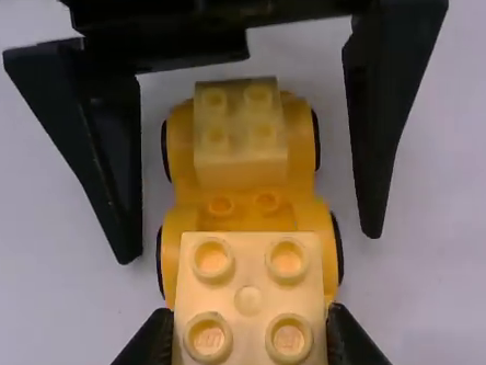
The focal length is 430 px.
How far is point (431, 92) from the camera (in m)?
0.204
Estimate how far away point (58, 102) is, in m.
0.127
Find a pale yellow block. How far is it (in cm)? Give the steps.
Position in the image: (240, 146)
Edge pixels: (240, 81), (240, 187)
Span in pixels = 187 − 81 = 106 px
Physical span ≈ 3.4 cm
Distance from the camera = focal length × physical span ÷ span in pixels = 430 × 3.4 ÷ 106 = 13.8 cm
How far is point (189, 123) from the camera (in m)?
0.135
